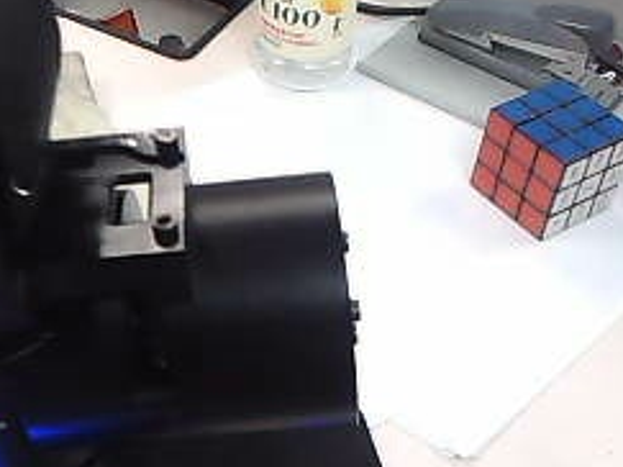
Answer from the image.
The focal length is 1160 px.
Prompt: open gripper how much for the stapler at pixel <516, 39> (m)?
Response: Probably around 0.054 metres.

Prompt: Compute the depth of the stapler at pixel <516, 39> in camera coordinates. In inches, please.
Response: Close to 30.1 inches.

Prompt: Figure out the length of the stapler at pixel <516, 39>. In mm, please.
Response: Best guess, 124 millimetres.

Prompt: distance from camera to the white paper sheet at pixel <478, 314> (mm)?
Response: 618 millimetres or so.

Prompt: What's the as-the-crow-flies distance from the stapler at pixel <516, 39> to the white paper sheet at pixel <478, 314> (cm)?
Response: I get 23.0 centimetres.

